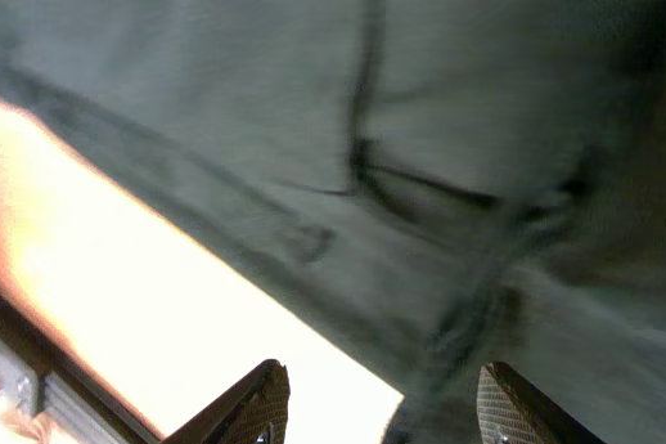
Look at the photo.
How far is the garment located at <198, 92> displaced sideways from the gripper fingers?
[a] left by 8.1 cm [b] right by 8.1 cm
a
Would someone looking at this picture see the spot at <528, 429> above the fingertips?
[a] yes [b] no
b
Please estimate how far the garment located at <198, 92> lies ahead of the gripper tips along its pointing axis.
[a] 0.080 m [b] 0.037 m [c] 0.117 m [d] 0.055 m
c
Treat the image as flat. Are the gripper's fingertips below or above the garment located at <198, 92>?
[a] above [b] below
b
